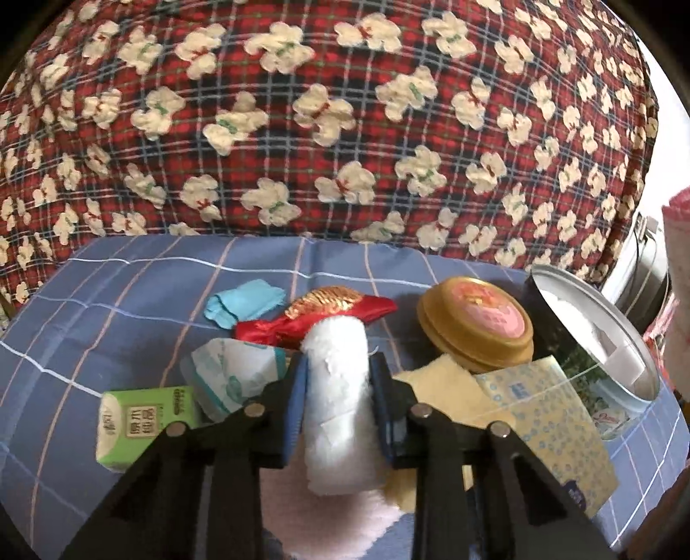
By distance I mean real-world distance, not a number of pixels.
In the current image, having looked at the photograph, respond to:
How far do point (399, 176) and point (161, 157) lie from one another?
31.4 centimetres

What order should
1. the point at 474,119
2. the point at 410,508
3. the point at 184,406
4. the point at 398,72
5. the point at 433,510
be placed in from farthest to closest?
the point at 474,119 → the point at 398,72 → the point at 184,406 → the point at 410,508 → the point at 433,510

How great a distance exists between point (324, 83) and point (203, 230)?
255 mm

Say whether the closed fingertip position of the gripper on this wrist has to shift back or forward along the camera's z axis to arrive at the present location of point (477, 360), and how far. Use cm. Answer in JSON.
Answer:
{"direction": "forward", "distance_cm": 3.9}

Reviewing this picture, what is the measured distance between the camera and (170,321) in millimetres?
200

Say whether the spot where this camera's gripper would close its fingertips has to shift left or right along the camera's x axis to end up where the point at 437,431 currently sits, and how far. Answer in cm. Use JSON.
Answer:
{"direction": "right", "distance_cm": 2.9}

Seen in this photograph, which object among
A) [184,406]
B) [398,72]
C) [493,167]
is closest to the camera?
[184,406]

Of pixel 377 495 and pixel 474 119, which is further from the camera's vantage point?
pixel 474 119

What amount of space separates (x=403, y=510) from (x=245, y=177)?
34.8 cm

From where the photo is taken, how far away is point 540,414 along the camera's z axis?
0.360ft

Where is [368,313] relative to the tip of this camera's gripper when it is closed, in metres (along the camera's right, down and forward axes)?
(0.022, -0.021, 0.059)

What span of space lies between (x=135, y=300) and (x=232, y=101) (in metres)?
0.242

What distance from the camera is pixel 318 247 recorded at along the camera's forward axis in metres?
0.350

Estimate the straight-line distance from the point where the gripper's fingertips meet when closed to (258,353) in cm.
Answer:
4.3

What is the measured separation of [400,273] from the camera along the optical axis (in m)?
0.329

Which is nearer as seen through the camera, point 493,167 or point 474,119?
point 474,119

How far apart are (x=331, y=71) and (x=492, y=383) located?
0.327 meters

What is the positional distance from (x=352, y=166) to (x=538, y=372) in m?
0.292

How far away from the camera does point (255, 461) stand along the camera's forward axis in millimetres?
59

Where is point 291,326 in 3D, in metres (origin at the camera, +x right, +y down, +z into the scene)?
(-0.033, 0.023, 0.187)

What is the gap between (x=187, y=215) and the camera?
318 mm

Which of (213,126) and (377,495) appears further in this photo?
(213,126)

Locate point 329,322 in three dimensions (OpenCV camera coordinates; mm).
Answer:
(-4, 13, 129)

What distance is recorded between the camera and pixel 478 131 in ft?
0.897

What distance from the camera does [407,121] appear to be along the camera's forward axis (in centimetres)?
26.3

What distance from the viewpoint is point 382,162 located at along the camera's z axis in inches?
11.77

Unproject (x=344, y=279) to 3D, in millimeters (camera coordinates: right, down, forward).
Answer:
(8, -17, 298)
